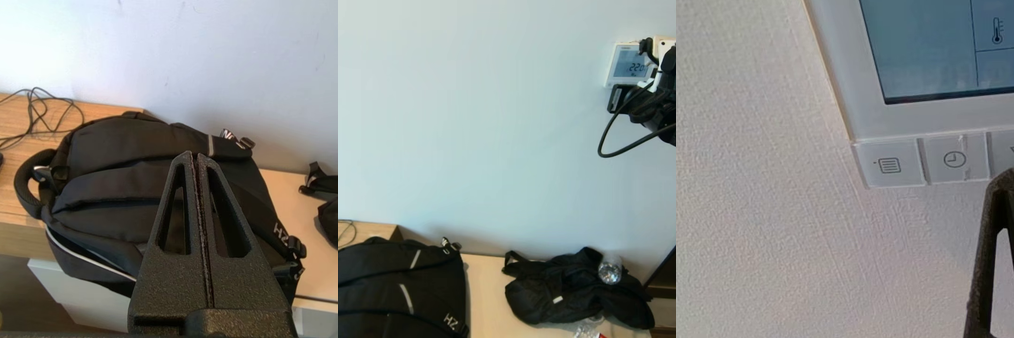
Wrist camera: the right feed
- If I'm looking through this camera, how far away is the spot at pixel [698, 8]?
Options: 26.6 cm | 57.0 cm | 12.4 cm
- 12.4 cm
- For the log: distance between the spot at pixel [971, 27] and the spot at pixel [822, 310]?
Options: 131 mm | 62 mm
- 131 mm
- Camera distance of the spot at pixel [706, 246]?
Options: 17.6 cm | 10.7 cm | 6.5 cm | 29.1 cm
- 17.6 cm
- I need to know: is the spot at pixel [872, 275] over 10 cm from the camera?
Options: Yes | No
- Yes
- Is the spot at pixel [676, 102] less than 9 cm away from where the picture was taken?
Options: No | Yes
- No
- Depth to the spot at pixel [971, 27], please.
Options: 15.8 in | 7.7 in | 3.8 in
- 3.8 in
